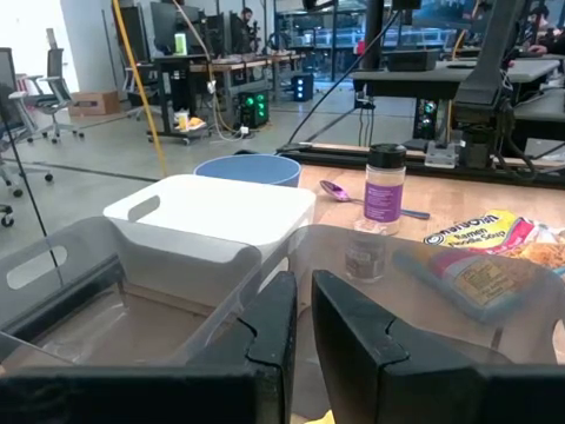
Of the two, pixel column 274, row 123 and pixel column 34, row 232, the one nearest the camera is pixel column 34, row 232.
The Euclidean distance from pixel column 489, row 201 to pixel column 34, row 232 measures 2.62 m.
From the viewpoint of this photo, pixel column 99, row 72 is 5.28 m away.
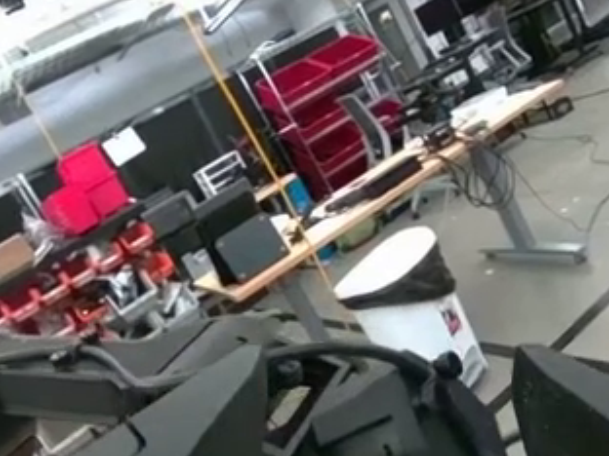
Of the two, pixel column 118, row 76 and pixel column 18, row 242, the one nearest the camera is pixel column 18, row 242.
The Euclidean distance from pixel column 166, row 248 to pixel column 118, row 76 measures 3.04 m.
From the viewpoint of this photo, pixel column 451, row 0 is 5.62 m away.
